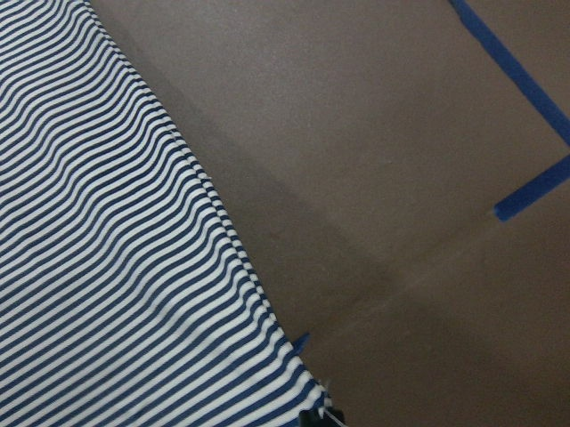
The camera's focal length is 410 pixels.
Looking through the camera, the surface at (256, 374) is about 175 millimetres away.
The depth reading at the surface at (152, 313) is 199 millimetres.
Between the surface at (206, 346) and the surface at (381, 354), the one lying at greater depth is the surface at (381, 354).
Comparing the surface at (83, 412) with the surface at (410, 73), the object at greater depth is the surface at (410, 73).
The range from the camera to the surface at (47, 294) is 223 millimetres.
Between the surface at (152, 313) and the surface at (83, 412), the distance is 56 millimetres.
